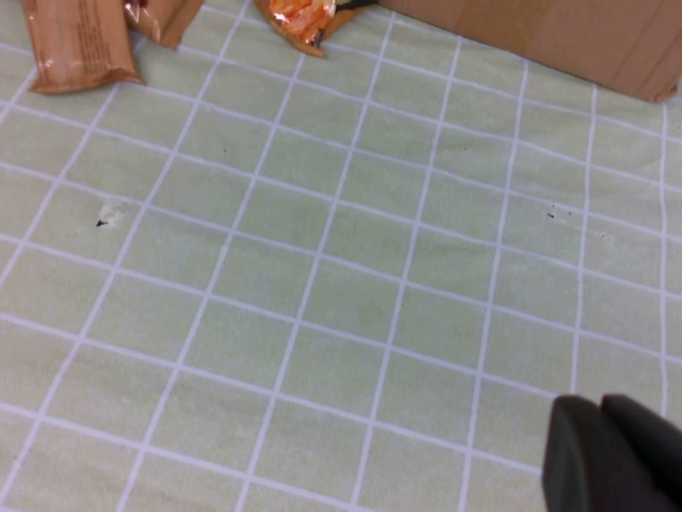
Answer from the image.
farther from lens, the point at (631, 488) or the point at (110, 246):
the point at (110, 246)
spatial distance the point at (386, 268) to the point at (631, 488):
275 mm
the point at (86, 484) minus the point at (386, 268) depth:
-73 mm
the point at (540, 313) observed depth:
357 mm
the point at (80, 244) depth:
338 mm
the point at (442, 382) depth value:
330 mm
